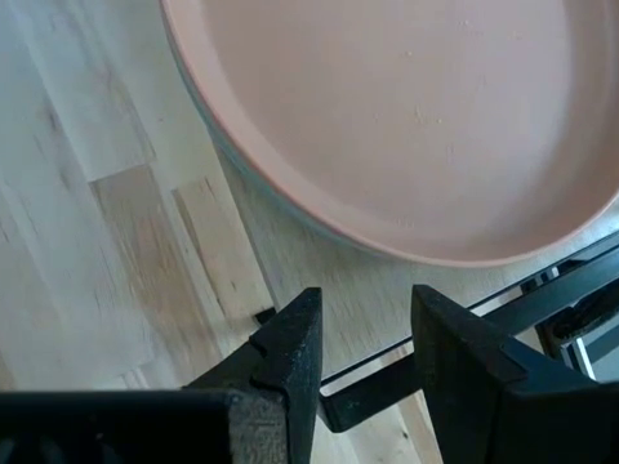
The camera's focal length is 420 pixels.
* **finger alignment to the peach plate @ (426,105):** 0.9 inches right and 1.8 inches up
* **the peach plate @ (426,105) forward separation from the jaw tips along the gripper's pointing direction:** 2.4 inches
